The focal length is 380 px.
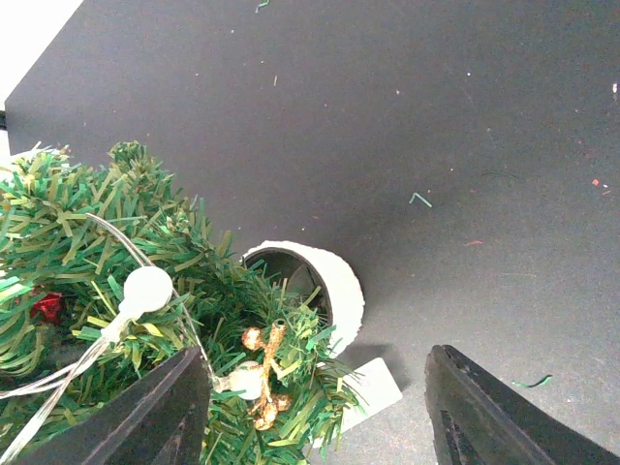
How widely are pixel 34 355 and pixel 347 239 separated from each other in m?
0.233

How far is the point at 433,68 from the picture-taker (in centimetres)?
28.2

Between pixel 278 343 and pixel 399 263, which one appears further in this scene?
pixel 399 263

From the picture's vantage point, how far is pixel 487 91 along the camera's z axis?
0.261m

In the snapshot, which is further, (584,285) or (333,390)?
(584,285)

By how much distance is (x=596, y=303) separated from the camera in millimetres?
226

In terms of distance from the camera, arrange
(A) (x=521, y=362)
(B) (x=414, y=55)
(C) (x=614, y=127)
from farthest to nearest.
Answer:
(B) (x=414, y=55), (A) (x=521, y=362), (C) (x=614, y=127)

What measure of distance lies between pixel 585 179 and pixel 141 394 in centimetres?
26.6

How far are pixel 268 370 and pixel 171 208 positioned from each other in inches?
3.11

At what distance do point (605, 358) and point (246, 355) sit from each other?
0.709ft

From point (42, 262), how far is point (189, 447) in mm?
93

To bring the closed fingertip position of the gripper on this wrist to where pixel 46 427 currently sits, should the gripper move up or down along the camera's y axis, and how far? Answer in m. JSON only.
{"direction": "down", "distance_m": 0.024}

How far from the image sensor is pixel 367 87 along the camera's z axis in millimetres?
312

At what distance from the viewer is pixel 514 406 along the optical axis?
0.201 feet

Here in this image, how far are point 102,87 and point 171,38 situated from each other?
0.525 ft

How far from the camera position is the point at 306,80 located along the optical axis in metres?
0.345

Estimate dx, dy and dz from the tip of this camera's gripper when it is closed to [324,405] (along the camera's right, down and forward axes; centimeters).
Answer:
(0.4, 3.4, 5.1)

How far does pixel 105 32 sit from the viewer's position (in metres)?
0.541

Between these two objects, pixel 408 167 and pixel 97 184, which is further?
pixel 408 167

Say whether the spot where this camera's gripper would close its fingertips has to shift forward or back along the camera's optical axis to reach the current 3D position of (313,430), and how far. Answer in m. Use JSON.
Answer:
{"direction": "forward", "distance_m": 0.051}

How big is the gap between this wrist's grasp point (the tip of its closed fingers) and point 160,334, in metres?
0.053

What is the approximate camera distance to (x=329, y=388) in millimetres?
149

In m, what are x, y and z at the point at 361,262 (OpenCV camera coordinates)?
(0.046, 0.023, 0.312)

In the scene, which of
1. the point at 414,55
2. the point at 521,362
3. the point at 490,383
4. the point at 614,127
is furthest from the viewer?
the point at 414,55

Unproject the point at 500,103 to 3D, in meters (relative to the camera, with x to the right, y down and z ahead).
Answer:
(0.133, -0.089, 0.257)

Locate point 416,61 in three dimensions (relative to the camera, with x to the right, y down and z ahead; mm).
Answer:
(85, -132, 290)

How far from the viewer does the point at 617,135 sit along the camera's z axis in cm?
22.2
